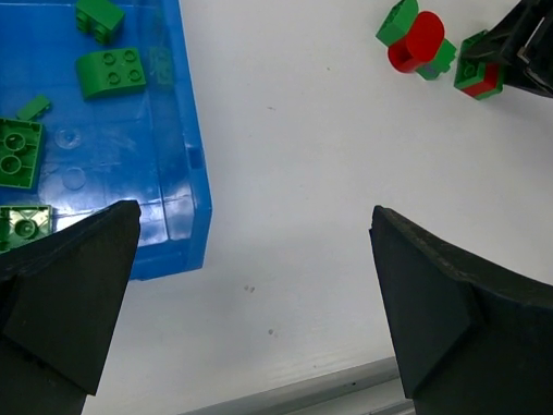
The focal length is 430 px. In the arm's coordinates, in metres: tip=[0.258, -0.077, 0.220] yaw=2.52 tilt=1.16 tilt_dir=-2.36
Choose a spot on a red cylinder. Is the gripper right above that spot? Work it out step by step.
Red cylinder: at (413, 41)
Where the gripper would land: (181, 239)
Gap right in the image ~ 0.226 m
Gap up in the image ~ 0.209 m
Image right, in the arm's axes = (cos(yaw), sin(yaw)) = (cos(2.52), sin(2.52)) = (-0.813, 0.582)
Image up, in the arm's axes = (-sin(yaw), cos(yaw)) = (-0.582, -0.813)
Move = gap right * image right + gap up * image up = 0.226 * (-0.813, 0.582) + 0.209 * (-0.582, -0.813) = (-0.305, -0.038) m
New position = tip + move = (0.258, -0.077) + (-0.305, -0.038) = (-0.047, -0.115) m
Distance to move = sqrt((-0.305)**2 + (-0.038)**2) = 0.307 m
Lined up (within 0.02 m)? 0.307 >= 0.02, so no
